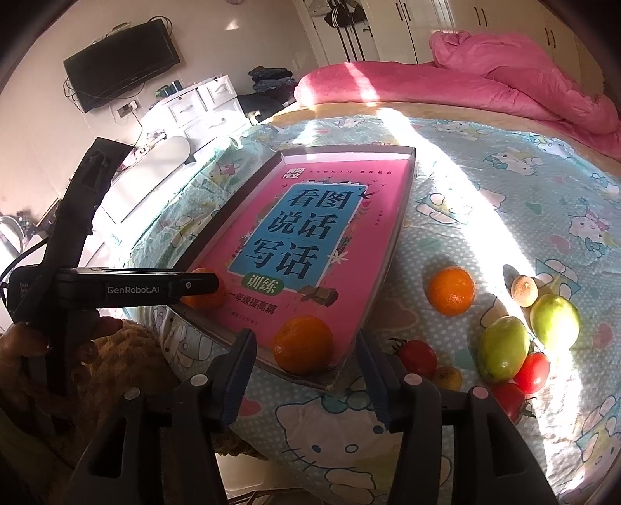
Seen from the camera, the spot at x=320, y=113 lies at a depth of 23.4 inches.
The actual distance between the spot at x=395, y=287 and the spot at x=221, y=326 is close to 6.5 inches.
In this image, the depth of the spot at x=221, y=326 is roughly 8.5 inches.
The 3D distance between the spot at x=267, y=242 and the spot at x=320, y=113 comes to 21.7 inches.
